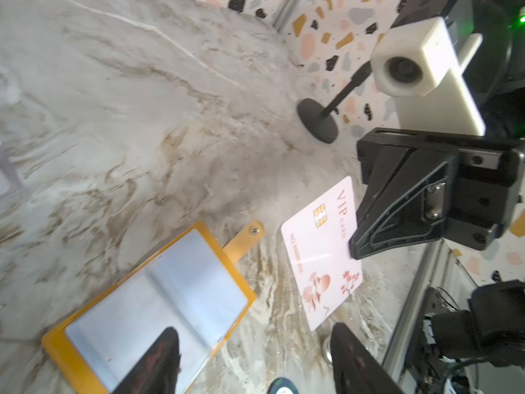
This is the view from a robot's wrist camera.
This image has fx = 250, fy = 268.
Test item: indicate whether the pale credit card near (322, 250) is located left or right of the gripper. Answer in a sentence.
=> In the photo, the pale credit card near (322, 250) is found to the right of the gripper.
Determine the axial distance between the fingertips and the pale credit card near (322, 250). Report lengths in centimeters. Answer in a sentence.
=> The approach depth from the fingertips to the pale credit card near (322, 250) is about 5.8 cm.
